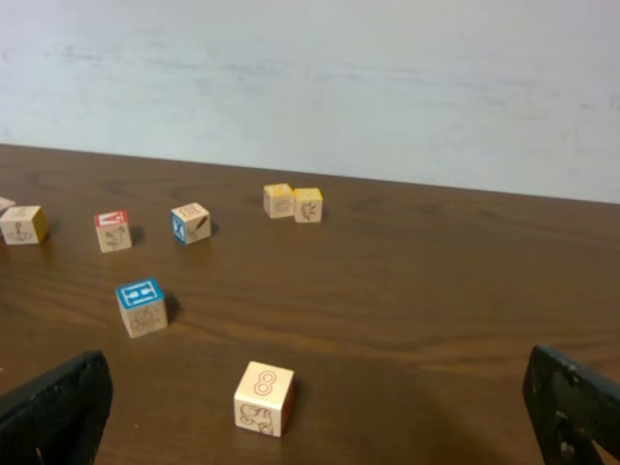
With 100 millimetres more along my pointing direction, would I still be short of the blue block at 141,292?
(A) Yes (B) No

(A)

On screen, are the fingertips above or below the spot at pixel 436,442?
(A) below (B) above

(B)

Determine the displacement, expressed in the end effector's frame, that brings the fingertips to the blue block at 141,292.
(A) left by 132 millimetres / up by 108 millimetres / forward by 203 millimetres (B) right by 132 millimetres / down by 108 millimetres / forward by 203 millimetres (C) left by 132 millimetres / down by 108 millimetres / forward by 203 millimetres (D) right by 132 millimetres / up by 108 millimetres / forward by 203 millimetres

(C)

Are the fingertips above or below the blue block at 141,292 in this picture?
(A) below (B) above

(A)

